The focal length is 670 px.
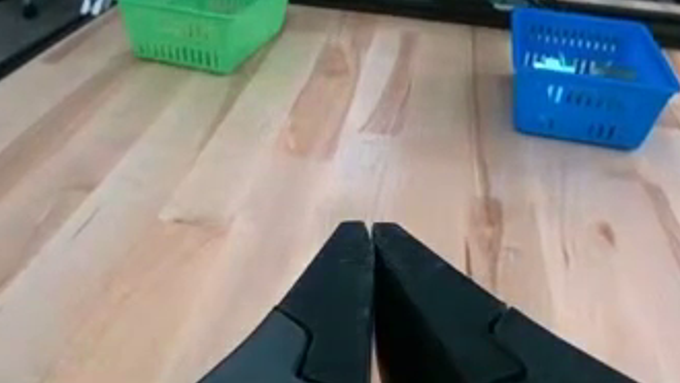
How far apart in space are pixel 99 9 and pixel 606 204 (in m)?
0.51

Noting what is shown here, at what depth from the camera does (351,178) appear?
1.429 ft

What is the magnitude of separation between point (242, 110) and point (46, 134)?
0.14 m

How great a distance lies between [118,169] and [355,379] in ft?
1.26

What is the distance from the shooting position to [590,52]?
1.950 ft

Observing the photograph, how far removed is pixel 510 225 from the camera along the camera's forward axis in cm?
40.5

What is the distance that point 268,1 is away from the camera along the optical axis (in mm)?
594

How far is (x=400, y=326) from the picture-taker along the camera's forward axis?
0.09 meters

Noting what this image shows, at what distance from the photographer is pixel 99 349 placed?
0.30m

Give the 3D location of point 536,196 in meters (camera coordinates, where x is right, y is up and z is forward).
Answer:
(0.126, -0.003, 0.435)

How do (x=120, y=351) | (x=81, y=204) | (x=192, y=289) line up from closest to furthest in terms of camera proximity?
(x=120, y=351) → (x=192, y=289) → (x=81, y=204)

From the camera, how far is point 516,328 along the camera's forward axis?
0.07 meters

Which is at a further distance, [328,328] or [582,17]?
[582,17]

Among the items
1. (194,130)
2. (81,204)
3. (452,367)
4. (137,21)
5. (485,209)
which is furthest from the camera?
(137,21)

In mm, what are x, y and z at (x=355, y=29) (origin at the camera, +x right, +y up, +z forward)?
(15, 165, 674)

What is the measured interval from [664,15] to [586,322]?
541 mm

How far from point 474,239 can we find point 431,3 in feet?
1.31

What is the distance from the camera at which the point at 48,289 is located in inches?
12.79

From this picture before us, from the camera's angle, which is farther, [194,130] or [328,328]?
[194,130]

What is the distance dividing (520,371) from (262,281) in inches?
11.39

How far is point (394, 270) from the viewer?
0.287 feet

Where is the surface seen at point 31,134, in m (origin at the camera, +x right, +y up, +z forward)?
(-0.209, 0.038, 0.445)
